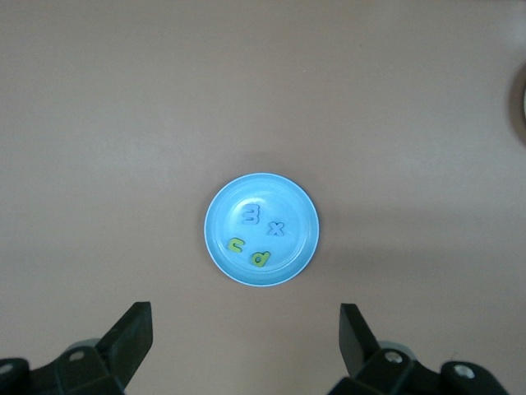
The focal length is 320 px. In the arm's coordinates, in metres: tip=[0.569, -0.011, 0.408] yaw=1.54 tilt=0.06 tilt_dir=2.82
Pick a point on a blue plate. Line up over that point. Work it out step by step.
Blue plate: at (261, 225)
Spot straight below the gripper: (256, 229)
Offset right in the image ≈ 0.010 m
Offset up in the image ≈ 0.006 m
Image right, in the arm's axes = (cos(yaw), sin(yaw)) = (cos(1.54), sin(1.54)) = (0.031, 1.000)
Image up, in the arm's axes = (-sin(yaw), cos(yaw)) = (-1.000, 0.031)
Move = offset right × image right + offset up × image up = 0.010 × (0.031, 1.000) + 0.006 × (-1.000, 0.031) = (-0.006, 0.010) m
Goal = tip + move = (0.569, -0.011) + (-0.006, 0.010) = (0.563, -0.001) m
Length of the move = √((-0.006)² + 0.010²) = 0.012 m
Already lined up (within 0.02 m)? 0.012 < 0.02, so yes
